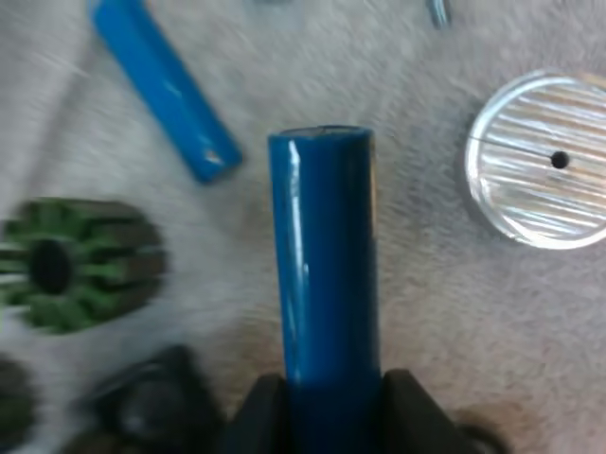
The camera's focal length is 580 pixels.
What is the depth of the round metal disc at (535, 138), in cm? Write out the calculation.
Real size ≈ 4.9 cm
Endpoints: (535, 71), (535, 247)
Size in pixels = 247 − 71 = 176 px
Depth = focal length × real size / size in pixels = 580 × 4.9 / 176 = 16.1 cm
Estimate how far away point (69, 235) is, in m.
0.17
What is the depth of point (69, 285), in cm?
17.0
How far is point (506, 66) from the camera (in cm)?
18.6
